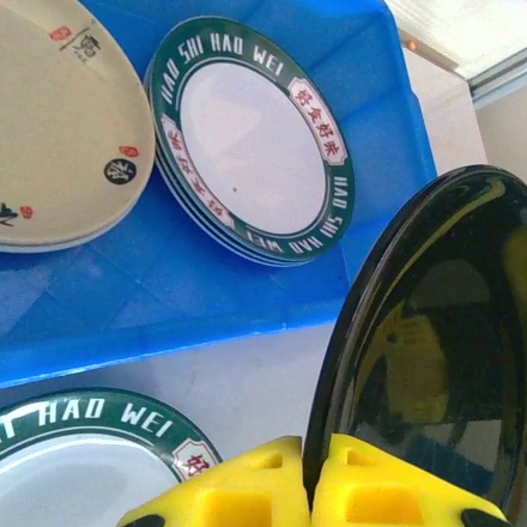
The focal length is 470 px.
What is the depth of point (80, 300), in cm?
25.1
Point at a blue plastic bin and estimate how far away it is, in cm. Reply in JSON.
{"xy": [7, 317], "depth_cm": 22.5}
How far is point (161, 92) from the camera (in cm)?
27.9
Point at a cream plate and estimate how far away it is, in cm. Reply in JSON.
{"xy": [38, 138], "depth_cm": 23.4}
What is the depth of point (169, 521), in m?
0.062
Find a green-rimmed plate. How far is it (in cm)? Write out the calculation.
Pixel: (249, 134)
Edges: (180, 24), (318, 254)
Span in pixels = √((318 − 180)² + (254 − 24)²) = 268 px
Real span ≈ 17.6 cm
Depth = focal length × real span / span in pixels = 470 × 17.6 / 268 = 30.9 cm
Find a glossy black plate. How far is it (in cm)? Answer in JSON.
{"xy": [452, 368], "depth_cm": 16.3}
